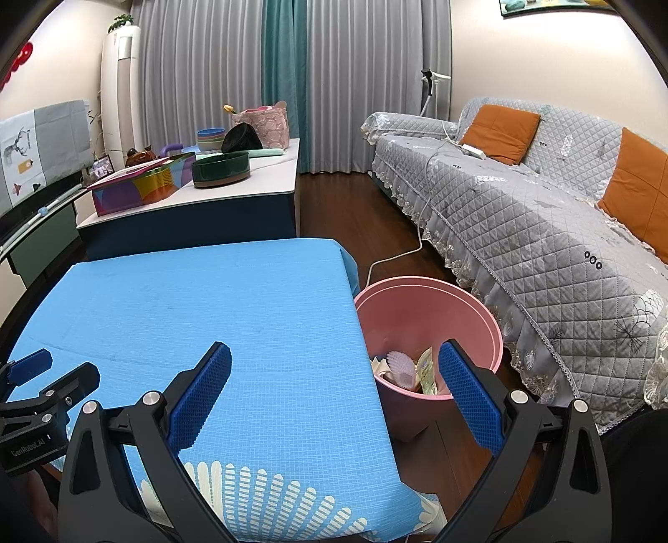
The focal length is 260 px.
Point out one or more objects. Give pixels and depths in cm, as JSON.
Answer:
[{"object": "pink bin", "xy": [426, 305], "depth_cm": 46.4}, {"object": "trash", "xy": [411, 369], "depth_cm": 45.1}]

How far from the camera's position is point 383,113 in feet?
4.982

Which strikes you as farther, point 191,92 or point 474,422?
point 191,92

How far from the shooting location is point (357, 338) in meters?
0.298

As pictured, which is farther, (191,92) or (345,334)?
(191,92)

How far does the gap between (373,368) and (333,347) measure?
0.750ft

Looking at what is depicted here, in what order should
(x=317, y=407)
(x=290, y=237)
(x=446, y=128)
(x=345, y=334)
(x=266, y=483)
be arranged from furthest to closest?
(x=446, y=128) > (x=290, y=237) > (x=345, y=334) > (x=317, y=407) > (x=266, y=483)

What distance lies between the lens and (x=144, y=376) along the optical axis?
9.05 inches

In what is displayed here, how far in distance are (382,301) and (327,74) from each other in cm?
212.4

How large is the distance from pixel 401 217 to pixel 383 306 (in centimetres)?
106.8

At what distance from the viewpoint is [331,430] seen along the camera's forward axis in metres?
0.205

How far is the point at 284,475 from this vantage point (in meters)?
0.165

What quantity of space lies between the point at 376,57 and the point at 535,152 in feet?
5.181

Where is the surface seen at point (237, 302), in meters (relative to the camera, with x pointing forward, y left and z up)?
(0.347, 0.137, -0.040)

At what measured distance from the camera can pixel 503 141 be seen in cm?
102.0

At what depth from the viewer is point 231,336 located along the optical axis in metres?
0.296

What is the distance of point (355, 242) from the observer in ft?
3.815

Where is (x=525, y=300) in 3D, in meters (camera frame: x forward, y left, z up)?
(0.482, -0.451, -0.061)
